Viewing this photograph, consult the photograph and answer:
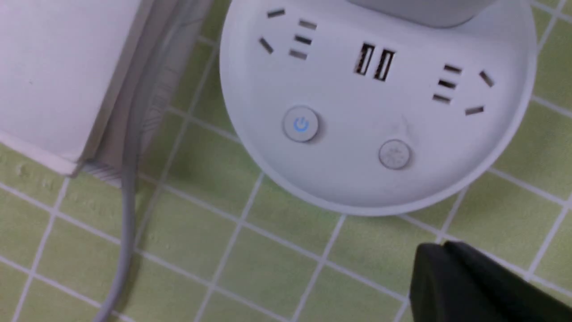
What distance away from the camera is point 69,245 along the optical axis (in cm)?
22.4

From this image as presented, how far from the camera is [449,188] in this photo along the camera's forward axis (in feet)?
0.585

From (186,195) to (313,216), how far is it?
0.068 m

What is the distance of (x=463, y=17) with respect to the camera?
0.511ft

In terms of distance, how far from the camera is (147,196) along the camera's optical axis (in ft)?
0.712

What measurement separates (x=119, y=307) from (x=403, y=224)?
16.1 cm

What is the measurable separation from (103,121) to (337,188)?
0.358 feet

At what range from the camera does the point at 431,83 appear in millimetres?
170

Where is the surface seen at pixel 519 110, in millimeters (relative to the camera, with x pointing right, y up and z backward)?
(95, 25, -172)

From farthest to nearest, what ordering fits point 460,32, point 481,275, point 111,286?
point 111,286 → point 460,32 → point 481,275

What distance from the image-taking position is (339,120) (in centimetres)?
17.4

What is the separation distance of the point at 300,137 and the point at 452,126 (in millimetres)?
64

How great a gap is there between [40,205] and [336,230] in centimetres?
16.2

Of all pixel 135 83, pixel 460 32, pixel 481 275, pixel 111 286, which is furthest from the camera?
pixel 111 286

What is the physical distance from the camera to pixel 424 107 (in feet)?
0.561

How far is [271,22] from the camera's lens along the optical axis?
6.79 inches

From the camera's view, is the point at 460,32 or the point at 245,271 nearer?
the point at 460,32

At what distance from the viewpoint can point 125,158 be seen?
8.05 inches

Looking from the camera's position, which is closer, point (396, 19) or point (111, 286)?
point (396, 19)

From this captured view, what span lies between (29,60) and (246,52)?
0.093 meters

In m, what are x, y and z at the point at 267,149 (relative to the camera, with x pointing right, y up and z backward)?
(-0.012, 0.008, -0.180)

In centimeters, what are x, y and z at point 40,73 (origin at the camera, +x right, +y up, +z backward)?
(-10.9, 4.1, -17.4)

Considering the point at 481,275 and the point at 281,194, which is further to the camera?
the point at 281,194
